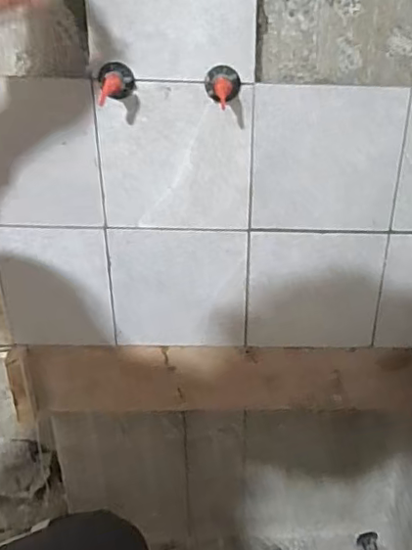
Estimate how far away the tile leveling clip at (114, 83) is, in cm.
49.1
